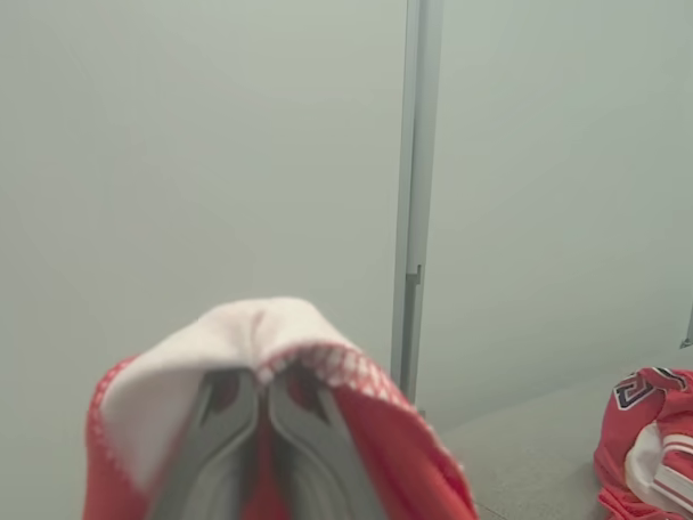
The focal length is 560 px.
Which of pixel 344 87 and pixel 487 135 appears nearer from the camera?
pixel 344 87

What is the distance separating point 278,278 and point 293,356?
2.403 feet

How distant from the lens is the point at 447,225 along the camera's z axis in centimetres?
101.1

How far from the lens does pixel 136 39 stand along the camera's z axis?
62.9 centimetres

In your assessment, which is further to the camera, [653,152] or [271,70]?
[653,152]

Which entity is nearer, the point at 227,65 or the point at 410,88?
the point at 227,65

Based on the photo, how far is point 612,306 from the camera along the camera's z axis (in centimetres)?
139.6

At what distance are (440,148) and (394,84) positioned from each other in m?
0.142

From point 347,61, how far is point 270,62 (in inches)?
5.03

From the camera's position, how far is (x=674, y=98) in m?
1.381

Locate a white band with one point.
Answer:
(257,326)

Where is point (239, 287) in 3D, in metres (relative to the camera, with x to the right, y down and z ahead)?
(-0.148, 0.039, 0.762)

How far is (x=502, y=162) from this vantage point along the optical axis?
3.494 ft

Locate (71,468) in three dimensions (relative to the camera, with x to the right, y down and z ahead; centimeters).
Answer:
(-34.4, 26.1, 64.4)

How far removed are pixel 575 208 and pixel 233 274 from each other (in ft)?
2.589

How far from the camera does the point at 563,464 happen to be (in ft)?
1.994

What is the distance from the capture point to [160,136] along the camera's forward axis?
0.665 metres

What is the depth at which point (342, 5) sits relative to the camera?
801 millimetres
